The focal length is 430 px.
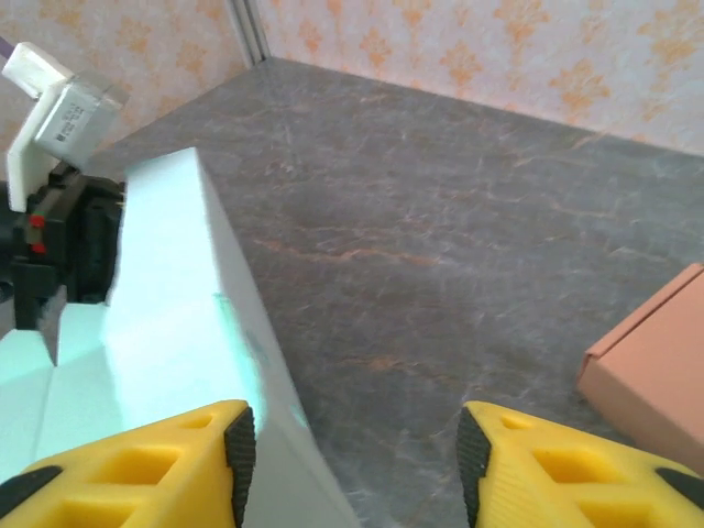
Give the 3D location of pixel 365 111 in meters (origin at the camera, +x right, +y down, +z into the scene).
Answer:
(0.012, -0.193, 0.557)

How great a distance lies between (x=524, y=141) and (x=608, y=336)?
273 mm

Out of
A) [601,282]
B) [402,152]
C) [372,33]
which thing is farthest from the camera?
[372,33]

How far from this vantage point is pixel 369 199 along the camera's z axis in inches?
16.95

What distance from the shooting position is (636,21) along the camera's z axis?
0.373 m

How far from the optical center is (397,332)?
31.7cm

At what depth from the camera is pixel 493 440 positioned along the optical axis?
0.073m

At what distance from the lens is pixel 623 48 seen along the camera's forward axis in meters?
0.392

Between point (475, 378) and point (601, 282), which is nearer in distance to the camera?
point (475, 378)

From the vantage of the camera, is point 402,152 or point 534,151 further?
point 402,152

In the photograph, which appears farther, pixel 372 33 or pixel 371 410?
pixel 372 33

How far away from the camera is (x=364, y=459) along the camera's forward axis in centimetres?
26.0

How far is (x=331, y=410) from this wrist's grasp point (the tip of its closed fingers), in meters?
0.202

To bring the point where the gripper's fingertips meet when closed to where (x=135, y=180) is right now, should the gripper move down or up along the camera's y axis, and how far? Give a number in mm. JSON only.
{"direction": "up", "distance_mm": 78}

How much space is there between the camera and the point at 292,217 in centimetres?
43.2

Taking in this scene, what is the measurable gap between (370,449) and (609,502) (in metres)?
0.224

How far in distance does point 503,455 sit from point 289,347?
0.269 metres

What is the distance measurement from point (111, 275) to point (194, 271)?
0.129 metres

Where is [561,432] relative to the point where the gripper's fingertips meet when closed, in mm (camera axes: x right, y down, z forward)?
(35, -5, -19)

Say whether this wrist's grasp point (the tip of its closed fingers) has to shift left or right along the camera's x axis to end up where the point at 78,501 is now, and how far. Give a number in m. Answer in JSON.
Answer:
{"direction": "left", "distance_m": 0.038}

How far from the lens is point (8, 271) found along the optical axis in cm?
22.7

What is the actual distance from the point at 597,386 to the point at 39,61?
346mm

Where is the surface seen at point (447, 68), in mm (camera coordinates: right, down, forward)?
(114, -240, 536)

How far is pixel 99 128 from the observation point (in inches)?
8.45

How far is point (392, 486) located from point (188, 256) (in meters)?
0.179

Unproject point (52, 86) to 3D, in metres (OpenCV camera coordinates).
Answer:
(-0.144, -0.083, 0.202)

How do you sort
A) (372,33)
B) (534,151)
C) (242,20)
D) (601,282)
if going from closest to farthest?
(601,282), (534,151), (372,33), (242,20)
